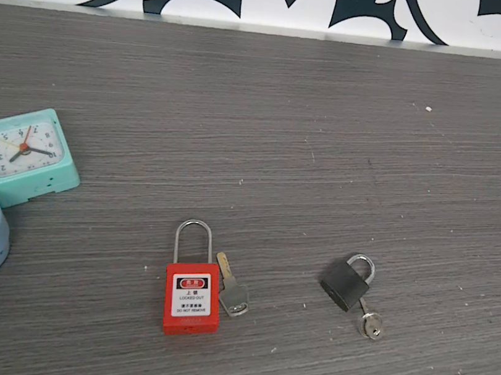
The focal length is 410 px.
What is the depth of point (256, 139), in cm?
42.8
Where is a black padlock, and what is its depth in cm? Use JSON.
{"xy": [343, 284], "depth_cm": 35.0}
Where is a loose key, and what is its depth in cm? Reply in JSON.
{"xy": [233, 298], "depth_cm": 33.0}
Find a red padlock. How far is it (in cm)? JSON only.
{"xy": [192, 298], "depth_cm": 30.4}
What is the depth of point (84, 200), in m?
0.35
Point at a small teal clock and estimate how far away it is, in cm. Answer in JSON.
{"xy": [25, 158], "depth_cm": 32.4}
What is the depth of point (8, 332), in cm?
28.3
